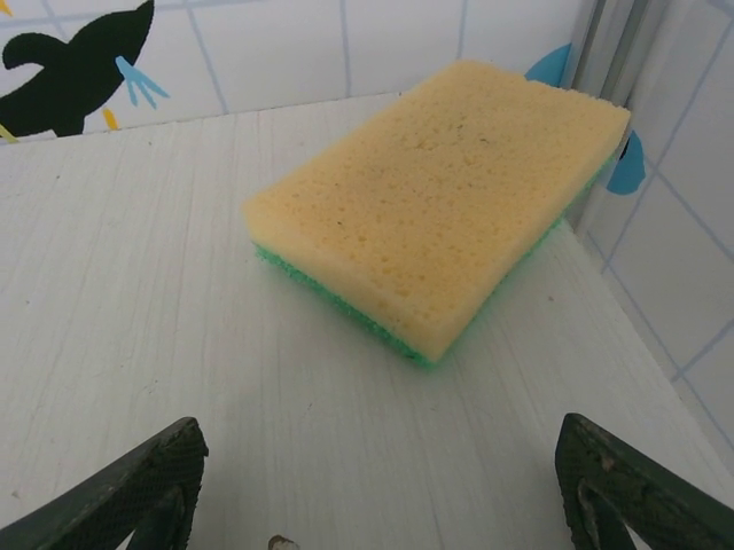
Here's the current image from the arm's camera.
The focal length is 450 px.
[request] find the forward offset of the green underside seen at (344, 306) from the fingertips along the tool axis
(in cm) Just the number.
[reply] 3.6
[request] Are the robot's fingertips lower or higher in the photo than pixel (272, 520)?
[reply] higher
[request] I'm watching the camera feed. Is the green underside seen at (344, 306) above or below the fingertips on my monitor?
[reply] above
